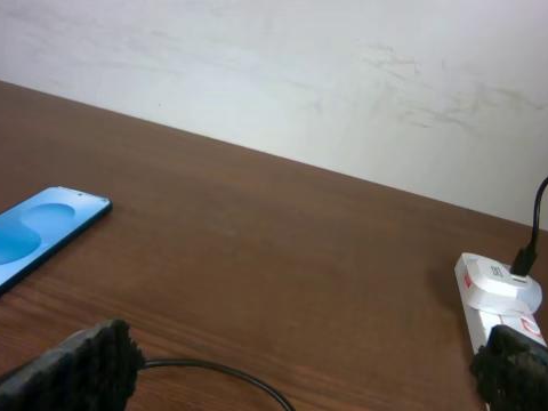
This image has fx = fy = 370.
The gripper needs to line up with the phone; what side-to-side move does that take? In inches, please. left by 10 inches
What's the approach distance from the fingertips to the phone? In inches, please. around 8 inches
